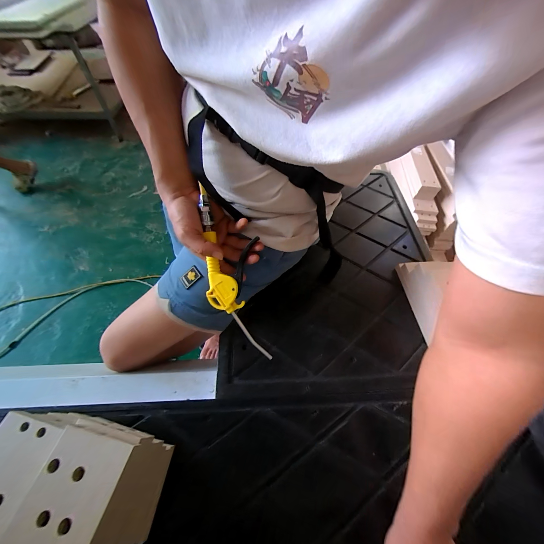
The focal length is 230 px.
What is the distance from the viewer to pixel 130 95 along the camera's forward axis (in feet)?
1.05

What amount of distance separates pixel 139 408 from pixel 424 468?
0.41 meters

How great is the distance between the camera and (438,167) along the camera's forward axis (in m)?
1.05

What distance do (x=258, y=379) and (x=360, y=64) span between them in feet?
1.40

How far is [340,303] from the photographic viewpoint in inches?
19.52

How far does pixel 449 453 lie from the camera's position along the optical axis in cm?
23.9

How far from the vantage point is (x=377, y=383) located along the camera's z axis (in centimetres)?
40.9

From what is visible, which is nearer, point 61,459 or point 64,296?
point 61,459

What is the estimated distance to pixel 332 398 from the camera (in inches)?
15.57

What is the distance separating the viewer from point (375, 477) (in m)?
0.34

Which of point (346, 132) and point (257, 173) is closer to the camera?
point (346, 132)

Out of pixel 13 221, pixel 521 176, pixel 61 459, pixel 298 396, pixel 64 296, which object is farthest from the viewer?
pixel 13 221

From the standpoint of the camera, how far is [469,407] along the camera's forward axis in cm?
22.0

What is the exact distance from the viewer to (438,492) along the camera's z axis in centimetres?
25.0

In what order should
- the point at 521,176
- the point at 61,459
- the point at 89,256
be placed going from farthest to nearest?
1. the point at 89,256
2. the point at 61,459
3. the point at 521,176

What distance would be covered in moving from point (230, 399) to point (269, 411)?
0.228ft

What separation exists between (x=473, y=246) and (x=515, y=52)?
0.11 meters

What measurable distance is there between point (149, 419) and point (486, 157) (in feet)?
1.69

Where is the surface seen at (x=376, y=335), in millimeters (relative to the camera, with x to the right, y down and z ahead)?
(208, 128, 460)

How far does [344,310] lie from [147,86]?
0.49 meters

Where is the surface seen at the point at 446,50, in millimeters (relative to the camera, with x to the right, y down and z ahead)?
(101, -128, 133)

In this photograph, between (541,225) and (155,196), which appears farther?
(155,196)

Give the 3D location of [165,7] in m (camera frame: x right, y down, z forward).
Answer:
(-0.101, -0.250, 0.217)
